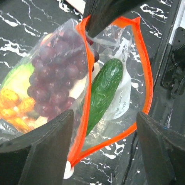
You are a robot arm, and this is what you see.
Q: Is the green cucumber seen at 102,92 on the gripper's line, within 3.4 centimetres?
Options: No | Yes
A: No
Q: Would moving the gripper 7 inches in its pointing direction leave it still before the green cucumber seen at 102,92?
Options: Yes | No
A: No
